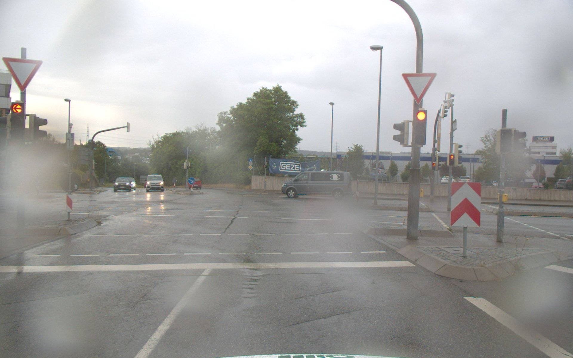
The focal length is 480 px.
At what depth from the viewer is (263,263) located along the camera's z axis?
8.38 meters

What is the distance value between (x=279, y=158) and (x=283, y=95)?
713cm

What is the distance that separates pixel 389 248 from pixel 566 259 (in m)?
3.45

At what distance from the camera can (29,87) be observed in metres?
11.3

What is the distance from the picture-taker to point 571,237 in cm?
1395

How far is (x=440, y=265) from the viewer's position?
837 centimetres

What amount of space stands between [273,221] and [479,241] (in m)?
6.58

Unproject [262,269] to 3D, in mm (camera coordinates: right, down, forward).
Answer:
(-466, 1442, 7813)

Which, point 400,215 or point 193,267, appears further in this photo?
point 400,215

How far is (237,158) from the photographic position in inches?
2490

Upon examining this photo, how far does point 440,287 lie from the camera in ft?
27.2

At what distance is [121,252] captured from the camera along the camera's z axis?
31.6ft

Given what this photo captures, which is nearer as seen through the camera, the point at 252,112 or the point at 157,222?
the point at 157,222

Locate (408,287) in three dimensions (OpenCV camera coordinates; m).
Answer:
(2.05, 1.87, 8.46)

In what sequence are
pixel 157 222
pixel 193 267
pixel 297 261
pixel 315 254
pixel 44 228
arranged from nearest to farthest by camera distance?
pixel 193 267, pixel 297 261, pixel 315 254, pixel 44 228, pixel 157 222

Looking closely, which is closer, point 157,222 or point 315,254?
point 315,254

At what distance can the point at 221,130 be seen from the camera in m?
71.6

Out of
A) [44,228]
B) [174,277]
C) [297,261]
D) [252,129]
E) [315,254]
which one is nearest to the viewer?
[174,277]

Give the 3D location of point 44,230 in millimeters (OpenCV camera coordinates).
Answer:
(-6108, 1283, 11909)

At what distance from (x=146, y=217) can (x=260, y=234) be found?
7165mm

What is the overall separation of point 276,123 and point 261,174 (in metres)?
5.68

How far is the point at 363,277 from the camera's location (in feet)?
23.6

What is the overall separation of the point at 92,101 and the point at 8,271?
17.7 ft
